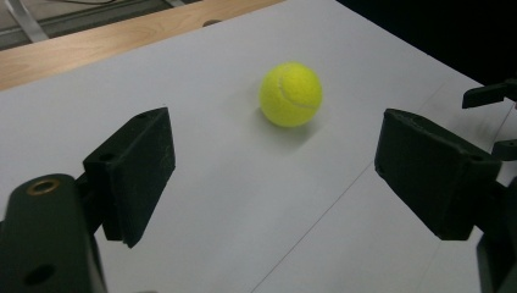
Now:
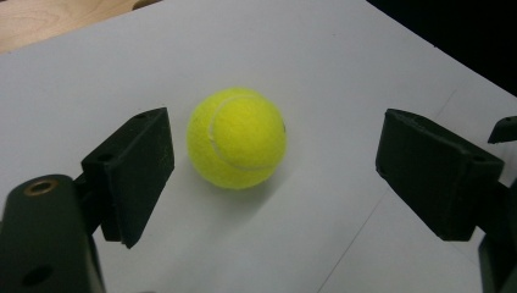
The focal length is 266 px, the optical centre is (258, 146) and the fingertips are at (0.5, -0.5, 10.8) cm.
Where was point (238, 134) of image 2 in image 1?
[296, 83]
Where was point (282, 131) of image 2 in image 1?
[320, 88]
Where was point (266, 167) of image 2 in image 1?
[311, 108]
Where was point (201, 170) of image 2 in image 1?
[270, 109]
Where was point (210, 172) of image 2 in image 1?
[275, 110]
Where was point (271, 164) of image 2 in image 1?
[314, 105]
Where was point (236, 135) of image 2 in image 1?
[295, 84]
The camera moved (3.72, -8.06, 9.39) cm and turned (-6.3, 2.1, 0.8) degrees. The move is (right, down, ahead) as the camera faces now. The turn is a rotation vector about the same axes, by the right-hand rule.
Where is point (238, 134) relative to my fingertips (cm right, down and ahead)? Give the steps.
Match in image 1: (296, 83)
Lens distortion: small
Corrected for the turn = (296, 83) rotated by (6.3, -2.1, -0.8) degrees = (286, 51)
Shift in y = 51 - 134 = -83 px
Pixels from centre = 51 - 146 = -95 px
Depth = (focal length * move down - pixels from centre * move ahead) / shift = (266 * (-8.06) - (-95) * 9.39) / (-83) = (-2143.96 - (-892.05)) / (-83) = -1251.91 / (-83) = 15.1 cm
Right of the camera = (x - centre x) * depth / focal length = (238 - 258) * 15.1 / 266 = -1.1 cm
Down from the camera = (y - centre y) * depth / focal length = (134 - 146) * 15.1 / 266 = -0.7 cm
Offset = (right, down, depth) - fingertips = (-1.1, -0.7, 15.1) - (0.5, -0.5, 10.8) = (-1.6, -0.2, 4.3) cm
Between the fingers? no
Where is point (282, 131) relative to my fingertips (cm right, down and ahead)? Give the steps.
Match in image 1: (320, 88)
Lens distortion: small
Corrected for the turn = (320, 88) rotated by (6.3, -2.1, -0.8) degrees = (311, 56)
Shift in y = 56 - 131 = -75 px
Pixels from centre = 56 - 146 = -90 px
Depth = (focal length * move down - pixels from centre * move ahead) / shift = (266 * (-8.06) - (-90) * 9.39) / (-75) = (-2143.96 - (-845.1)) / (-75) = -1298.86 / (-75) = 17.3 cm
Right of the camera = (x - centre x) * depth / focal length = (282 - 258) * 17.3 / 266 = 1.6 cm
Down from the camera = (y - centre y) * depth / focal length = (131 - 146) * 17.3 / 266 = -1.0 cm
Offset = (right, down, depth) - fingertips = (1.6, -1.0, 17.3) - (0.5, -0.5, 10.8) = (1.1, -0.5, 6.5) cm
Between the fingers? no
